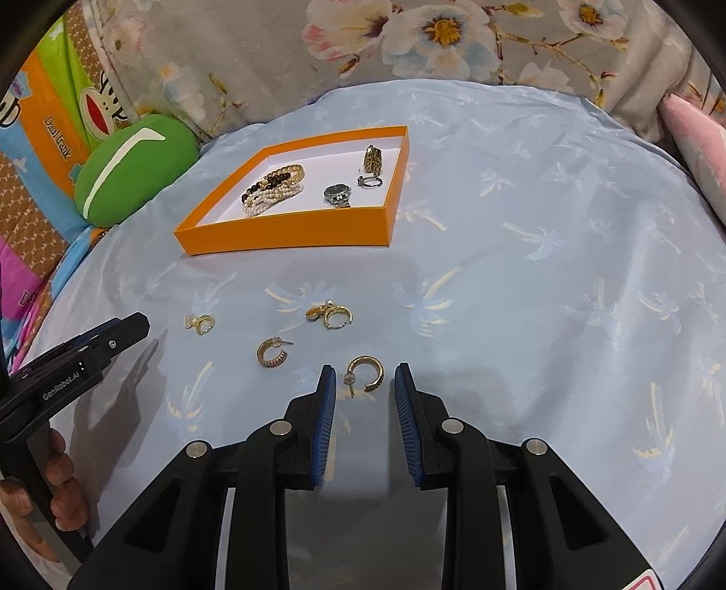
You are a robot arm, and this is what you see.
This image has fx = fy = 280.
Q: Distance of point column 589, row 431 relative to point column 342, row 138?
[A] 9.0 centimeters
[B] 38.1 centimeters
[C] 18.5 centimeters
A: B
Q: Can you tell how far point column 345, row 79 is from the camera?
[A] 73.2 centimeters
[B] 43.3 centimeters
A: B
Q: How far is point column 433, row 94 from me, looking through this camera?
[A] 63.2 centimeters
[B] 36.8 centimeters
A: B
Q: Who is nearer to the camera, point column 340, row 508 or point column 342, row 138?
[A] point column 342, row 138
[B] point column 340, row 508
A: B
Q: Which is farther away in this picture, point column 589, row 431 or point column 250, row 390?
[A] point column 589, row 431
[B] point column 250, row 390
A: B
Q: What's the depth of point column 539, row 398 in this frame?
[A] 5.5 centimeters
[B] 20.5 centimeters
[C] 10.7 centimeters
A: C
Q: I want to know how far point column 433, row 94 is from point column 250, row 390.
[A] 49.8 centimeters
[B] 20.8 centimeters
[C] 32.2 centimeters
A: A
